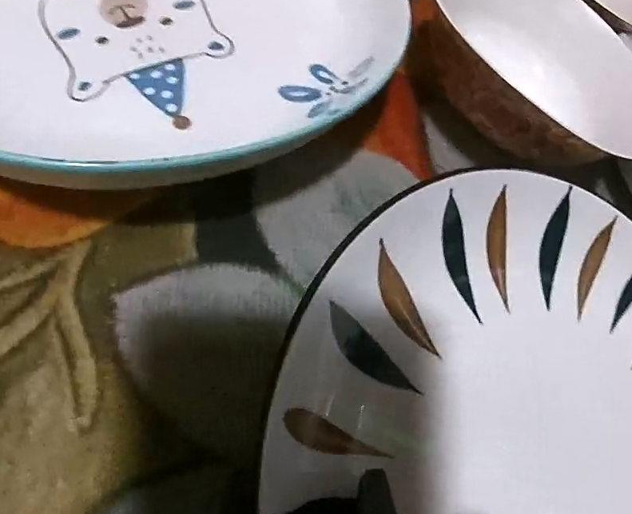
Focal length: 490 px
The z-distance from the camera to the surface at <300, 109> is 16cm.
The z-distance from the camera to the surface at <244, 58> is 17cm.
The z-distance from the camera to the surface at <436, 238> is 14cm.
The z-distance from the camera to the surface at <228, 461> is 12cm.
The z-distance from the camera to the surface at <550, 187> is 15cm.
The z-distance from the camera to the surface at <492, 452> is 14cm.
